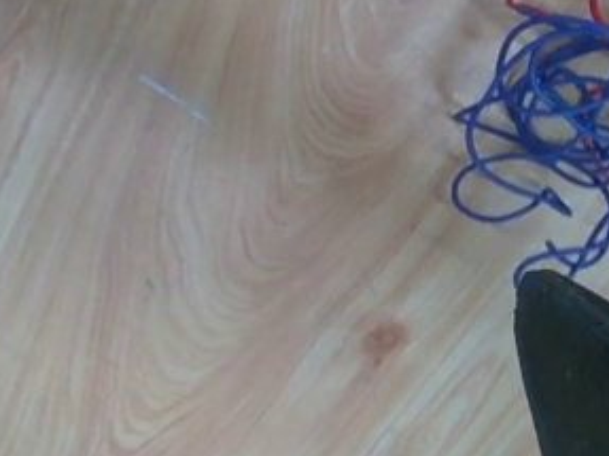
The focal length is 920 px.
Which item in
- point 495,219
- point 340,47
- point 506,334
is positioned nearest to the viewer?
point 340,47

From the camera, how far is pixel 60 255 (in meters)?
0.28

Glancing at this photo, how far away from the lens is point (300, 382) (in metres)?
0.31

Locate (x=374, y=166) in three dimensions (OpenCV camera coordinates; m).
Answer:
(0.020, -0.018, 0.270)

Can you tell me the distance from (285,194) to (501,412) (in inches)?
4.32

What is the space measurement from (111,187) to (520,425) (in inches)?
6.28

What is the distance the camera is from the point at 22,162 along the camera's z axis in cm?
26.4

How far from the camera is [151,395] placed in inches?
12.05

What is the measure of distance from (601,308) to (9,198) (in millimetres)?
196

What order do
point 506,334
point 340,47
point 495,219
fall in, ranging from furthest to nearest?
point 506,334, point 495,219, point 340,47

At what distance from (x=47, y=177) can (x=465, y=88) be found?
0.406 feet

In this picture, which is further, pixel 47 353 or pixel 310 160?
pixel 47 353

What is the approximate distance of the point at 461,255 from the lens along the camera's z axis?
0.938 ft

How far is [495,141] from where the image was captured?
0.879 feet

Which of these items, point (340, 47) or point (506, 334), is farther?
point (506, 334)

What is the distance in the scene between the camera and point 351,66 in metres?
0.26

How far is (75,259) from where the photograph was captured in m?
0.28

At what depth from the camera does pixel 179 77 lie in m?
0.25

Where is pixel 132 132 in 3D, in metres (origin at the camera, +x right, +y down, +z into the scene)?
(-0.050, -0.028, 0.261)

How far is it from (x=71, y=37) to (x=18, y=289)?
0.09 meters

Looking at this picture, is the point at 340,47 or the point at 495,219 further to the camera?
the point at 495,219

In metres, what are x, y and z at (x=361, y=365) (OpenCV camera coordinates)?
(0.018, 0.044, 0.304)

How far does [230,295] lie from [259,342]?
0.02 meters
